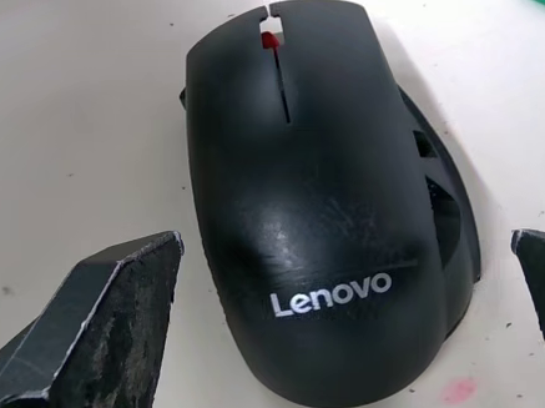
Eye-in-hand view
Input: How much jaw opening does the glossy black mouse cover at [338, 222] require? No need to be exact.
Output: Approx. 7 cm
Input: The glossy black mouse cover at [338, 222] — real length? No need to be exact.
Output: Approx. 11 cm
